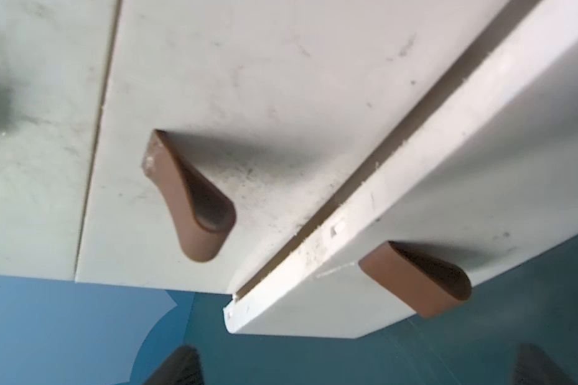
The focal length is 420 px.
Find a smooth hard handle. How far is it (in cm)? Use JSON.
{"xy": [201, 209], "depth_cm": 11.0}
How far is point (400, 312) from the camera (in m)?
0.20
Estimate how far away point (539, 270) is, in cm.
15.4
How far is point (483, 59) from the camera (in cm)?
9.4
